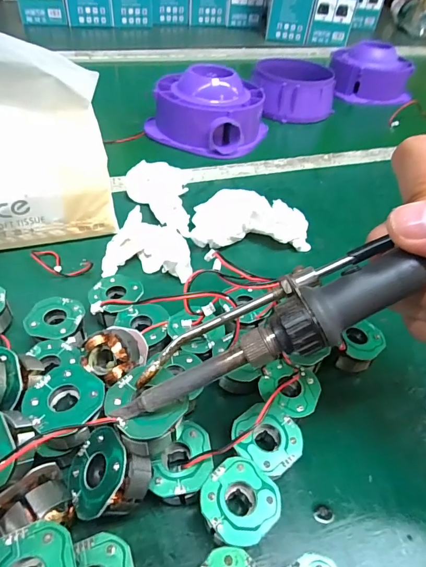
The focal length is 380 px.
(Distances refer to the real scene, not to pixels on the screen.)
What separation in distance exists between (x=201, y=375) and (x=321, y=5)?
37.72 inches

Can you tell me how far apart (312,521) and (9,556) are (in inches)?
4.80

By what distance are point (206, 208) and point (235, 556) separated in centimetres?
23.0

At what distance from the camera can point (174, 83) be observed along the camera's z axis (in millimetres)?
451

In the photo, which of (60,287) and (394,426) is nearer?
(394,426)

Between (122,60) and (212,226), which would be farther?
(122,60)

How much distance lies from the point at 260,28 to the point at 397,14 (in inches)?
18.73

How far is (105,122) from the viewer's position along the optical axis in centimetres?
91.2

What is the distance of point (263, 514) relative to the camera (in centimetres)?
15.1

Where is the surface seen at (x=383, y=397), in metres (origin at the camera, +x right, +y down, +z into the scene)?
(0.100, 0.067, 0.220)

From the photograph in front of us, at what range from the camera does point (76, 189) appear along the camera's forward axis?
0.266 metres

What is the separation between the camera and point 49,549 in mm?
121

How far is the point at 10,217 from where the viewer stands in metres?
0.262

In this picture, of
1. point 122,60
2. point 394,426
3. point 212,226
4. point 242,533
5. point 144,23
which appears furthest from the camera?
point 144,23

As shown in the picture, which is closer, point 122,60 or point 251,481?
point 251,481

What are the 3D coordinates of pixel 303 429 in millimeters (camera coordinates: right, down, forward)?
(48, 77, 200)

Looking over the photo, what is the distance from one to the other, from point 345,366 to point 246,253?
0.124 m

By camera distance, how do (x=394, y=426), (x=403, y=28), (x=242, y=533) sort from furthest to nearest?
(x=403, y=28)
(x=394, y=426)
(x=242, y=533)

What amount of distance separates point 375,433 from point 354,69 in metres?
0.592

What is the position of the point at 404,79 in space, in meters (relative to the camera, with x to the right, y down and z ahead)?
(0.309, -0.328, 0.607)

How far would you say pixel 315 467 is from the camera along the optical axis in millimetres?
186

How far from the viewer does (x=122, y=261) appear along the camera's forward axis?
0.280 meters

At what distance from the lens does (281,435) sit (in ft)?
0.573
